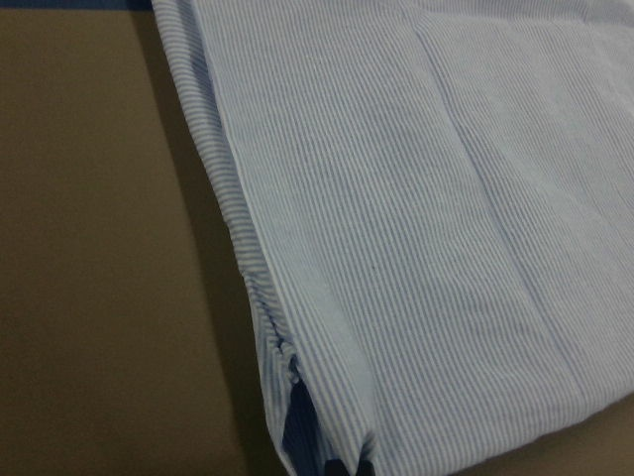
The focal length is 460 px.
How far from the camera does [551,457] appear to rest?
202 millimetres

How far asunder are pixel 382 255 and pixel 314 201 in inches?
1.46

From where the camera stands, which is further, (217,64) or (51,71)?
(217,64)

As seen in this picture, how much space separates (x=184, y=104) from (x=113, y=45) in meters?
0.041

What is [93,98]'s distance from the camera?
189 millimetres

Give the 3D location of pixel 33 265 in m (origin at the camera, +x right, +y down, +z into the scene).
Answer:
(-0.099, 0.009, 0.160)

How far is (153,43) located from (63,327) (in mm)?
130

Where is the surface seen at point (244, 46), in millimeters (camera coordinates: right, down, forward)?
(-35, -92, 217)

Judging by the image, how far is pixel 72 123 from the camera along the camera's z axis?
0.182m

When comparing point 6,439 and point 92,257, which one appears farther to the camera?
point 92,257

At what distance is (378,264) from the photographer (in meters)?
0.193

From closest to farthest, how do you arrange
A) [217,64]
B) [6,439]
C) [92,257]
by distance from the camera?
[6,439], [92,257], [217,64]

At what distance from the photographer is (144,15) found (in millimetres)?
211

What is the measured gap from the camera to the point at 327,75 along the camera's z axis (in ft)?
0.737

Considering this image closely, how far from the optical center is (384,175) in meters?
0.210

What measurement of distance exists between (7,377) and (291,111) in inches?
5.92

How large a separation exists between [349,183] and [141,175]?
87mm

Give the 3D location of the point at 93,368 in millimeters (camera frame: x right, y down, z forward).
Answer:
(-76, 43, 155)

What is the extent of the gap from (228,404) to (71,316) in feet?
0.204

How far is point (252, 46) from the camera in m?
0.219

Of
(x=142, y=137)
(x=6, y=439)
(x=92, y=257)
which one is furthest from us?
(x=142, y=137)

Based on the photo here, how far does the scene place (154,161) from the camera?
0.616 ft

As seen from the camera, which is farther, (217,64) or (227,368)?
(217,64)
